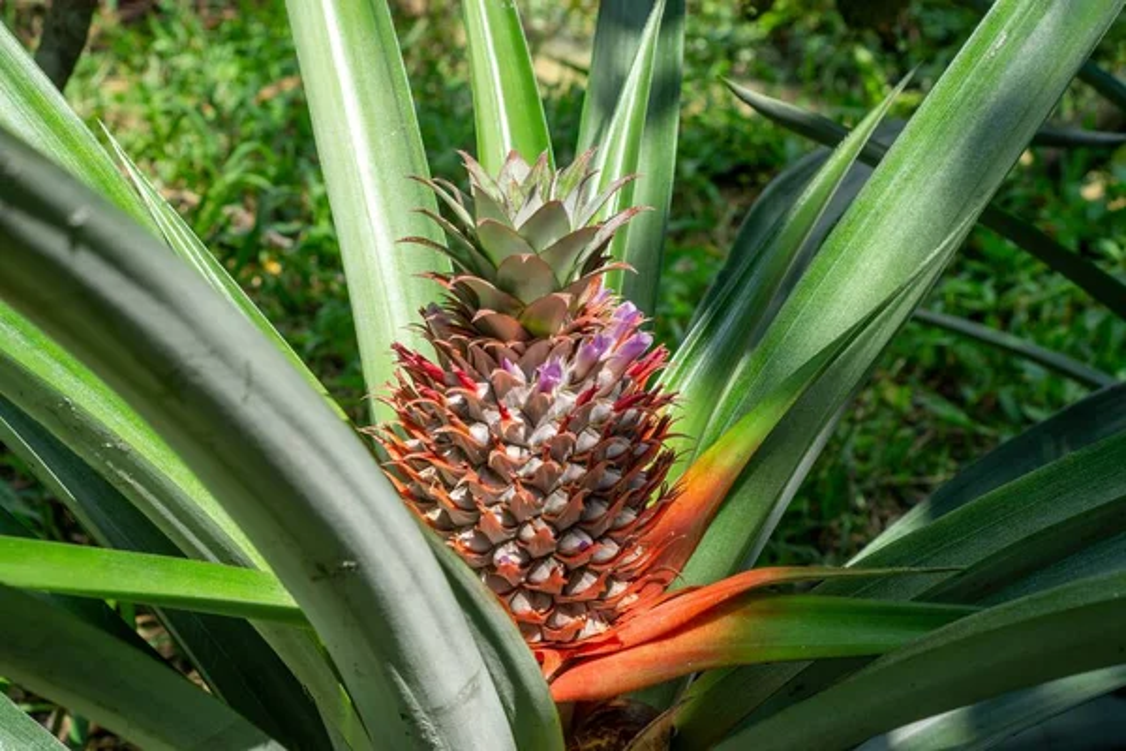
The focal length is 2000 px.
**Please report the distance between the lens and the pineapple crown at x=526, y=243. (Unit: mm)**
About 653 mm

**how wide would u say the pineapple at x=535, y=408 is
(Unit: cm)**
About 10.0 cm

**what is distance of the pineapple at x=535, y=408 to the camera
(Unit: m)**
About 0.662 m

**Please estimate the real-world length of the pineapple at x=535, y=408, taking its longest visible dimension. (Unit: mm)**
About 165 mm

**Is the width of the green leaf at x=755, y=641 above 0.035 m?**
No

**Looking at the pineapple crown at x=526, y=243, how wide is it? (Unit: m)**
About 0.071 m

